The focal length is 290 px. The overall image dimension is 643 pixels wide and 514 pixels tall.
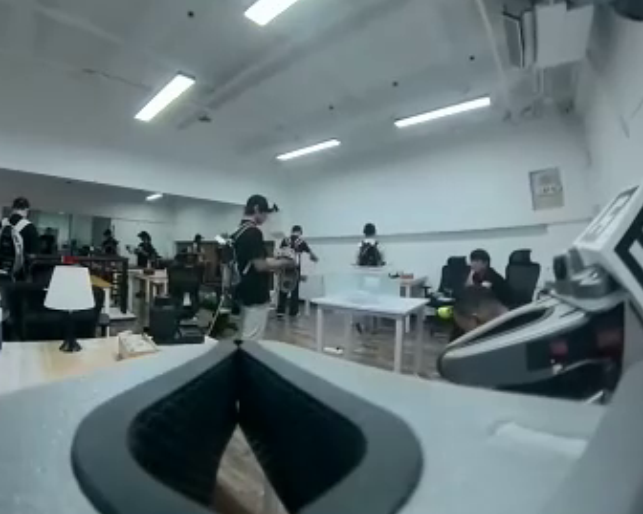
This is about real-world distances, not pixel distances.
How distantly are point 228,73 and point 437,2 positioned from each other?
2.631 meters

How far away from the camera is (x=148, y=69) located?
9.232 ft

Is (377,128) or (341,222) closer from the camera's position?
(377,128)

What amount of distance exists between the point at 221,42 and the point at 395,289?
127.84 inches

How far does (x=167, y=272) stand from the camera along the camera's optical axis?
316.0 centimetres

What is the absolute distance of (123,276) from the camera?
3816 mm

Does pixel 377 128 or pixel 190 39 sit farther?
pixel 377 128

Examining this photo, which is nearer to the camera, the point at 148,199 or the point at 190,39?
the point at 190,39

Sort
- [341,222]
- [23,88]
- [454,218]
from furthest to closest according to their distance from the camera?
[341,222] → [454,218] → [23,88]

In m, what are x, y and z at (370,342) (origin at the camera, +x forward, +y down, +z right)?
(3.908, 1.121, 0.652)

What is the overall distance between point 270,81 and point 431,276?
396.9cm

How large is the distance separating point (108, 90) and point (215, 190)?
254.0cm

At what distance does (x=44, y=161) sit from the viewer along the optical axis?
2.559 meters

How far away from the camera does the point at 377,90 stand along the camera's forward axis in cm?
382.2

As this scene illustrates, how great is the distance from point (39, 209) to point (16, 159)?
85.73 inches

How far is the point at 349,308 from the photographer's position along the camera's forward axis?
2.590 meters

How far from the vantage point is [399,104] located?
4.053 m

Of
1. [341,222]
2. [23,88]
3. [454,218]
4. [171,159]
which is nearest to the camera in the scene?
[23,88]

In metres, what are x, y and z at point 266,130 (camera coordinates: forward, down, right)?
(4.920, -2.318, -0.932)

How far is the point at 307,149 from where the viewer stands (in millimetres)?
4420

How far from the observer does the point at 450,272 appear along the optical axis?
4.727 meters

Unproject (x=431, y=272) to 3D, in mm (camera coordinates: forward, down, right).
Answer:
(4994, 280, 1841)

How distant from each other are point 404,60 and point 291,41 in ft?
4.782
